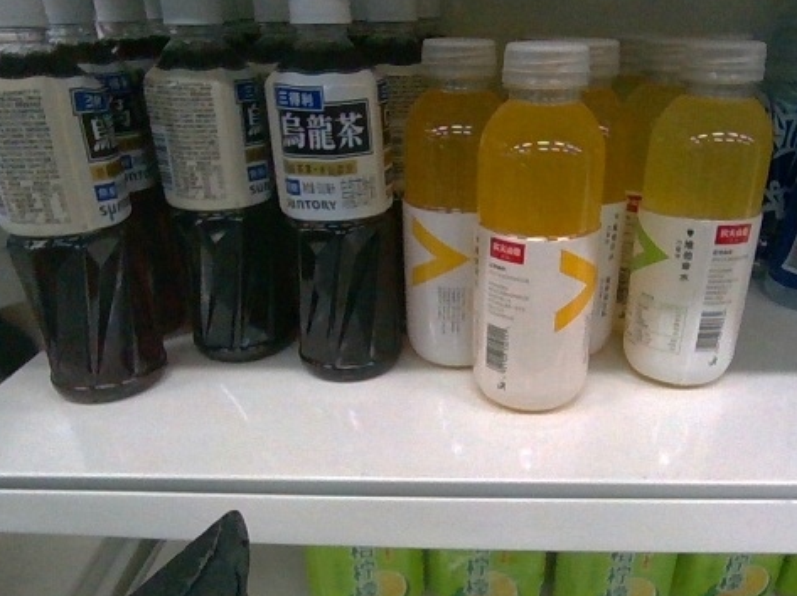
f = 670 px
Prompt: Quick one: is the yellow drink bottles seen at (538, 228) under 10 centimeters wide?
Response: yes

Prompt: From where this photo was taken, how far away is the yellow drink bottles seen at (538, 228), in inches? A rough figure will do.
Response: 13

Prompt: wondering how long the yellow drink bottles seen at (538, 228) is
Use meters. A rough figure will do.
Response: 0.18

